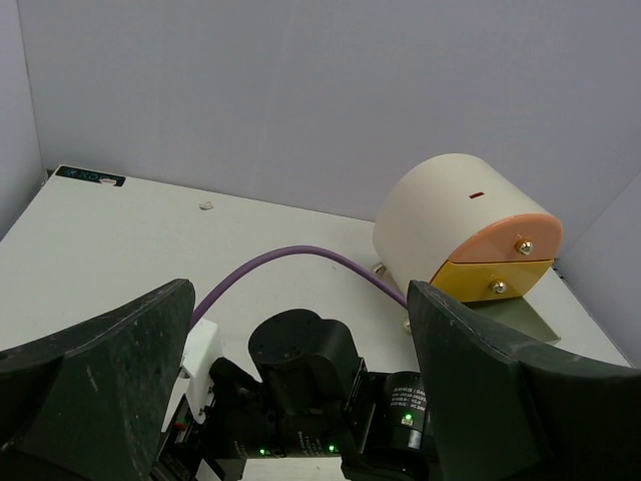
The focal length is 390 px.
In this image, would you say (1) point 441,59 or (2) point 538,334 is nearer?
(2) point 538,334

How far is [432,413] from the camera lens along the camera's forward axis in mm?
119

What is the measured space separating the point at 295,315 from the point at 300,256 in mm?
419

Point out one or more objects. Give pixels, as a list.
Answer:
- purple cable (289, 251)

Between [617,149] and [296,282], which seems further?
[617,149]

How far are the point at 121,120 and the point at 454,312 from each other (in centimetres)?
71.3

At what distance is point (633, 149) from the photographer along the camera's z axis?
816 mm

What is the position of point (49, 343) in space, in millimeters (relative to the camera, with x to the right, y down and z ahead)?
(-58, 22, 86)

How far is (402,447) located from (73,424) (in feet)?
0.733

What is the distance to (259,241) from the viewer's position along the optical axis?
2.331 feet

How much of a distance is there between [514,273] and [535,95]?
1.173ft

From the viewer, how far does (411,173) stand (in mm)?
604

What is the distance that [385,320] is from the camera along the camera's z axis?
65.3cm

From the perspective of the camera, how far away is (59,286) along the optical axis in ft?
1.711

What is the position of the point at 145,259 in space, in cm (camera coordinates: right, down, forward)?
(-25.6, 2.3, 60.1)

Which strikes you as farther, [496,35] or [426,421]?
[496,35]

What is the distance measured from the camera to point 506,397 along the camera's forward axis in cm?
7.3

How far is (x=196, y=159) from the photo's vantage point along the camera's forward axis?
735 mm
